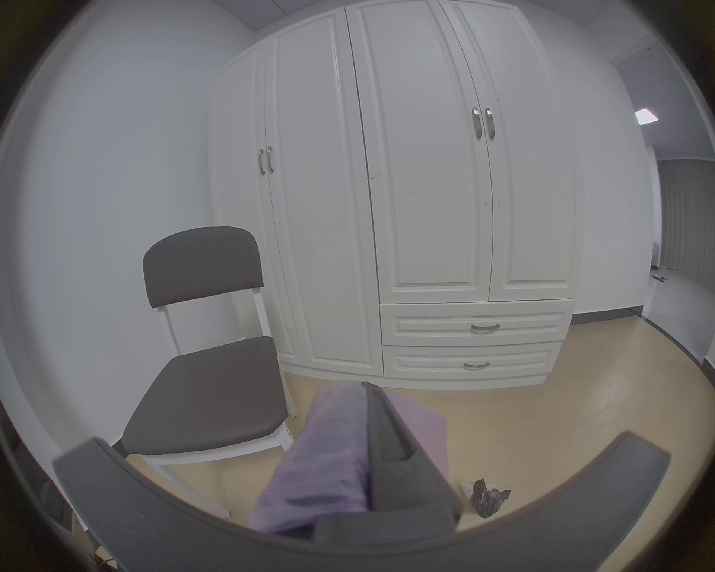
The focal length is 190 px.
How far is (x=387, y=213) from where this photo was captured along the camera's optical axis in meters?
0.609

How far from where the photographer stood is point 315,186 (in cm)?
63.8

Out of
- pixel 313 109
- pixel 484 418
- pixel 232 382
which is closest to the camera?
pixel 232 382

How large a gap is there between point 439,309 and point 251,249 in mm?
657

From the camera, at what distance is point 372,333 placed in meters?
0.763

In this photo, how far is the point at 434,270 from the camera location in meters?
0.627

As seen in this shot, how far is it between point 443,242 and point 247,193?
80.6cm

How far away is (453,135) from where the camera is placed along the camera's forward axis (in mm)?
472

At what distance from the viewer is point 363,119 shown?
52.2 centimetres

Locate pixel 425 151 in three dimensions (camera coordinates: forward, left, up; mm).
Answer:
(513, -216, 425)

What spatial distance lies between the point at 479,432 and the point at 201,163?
180.1 cm

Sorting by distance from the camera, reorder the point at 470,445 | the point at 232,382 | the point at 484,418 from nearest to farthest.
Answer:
the point at 232,382 → the point at 470,445 → the point at 484,418

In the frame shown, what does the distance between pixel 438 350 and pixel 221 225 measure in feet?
3.745

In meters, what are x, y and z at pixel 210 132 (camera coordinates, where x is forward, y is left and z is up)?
(0.666, 0.754, 0.787)

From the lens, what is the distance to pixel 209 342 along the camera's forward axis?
961 millimetres

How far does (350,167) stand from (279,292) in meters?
0.588

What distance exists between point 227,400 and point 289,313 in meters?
0.547

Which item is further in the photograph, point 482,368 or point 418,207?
point 482,368

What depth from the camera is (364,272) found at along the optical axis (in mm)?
694

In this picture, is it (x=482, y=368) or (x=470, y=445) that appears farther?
(x=482, y=368)

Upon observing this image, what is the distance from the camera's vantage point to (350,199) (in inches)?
24.59

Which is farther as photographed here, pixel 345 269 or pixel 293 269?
pixel 293 269

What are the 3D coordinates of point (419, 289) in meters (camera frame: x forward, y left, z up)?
(0.659, -0.218, -0.013)
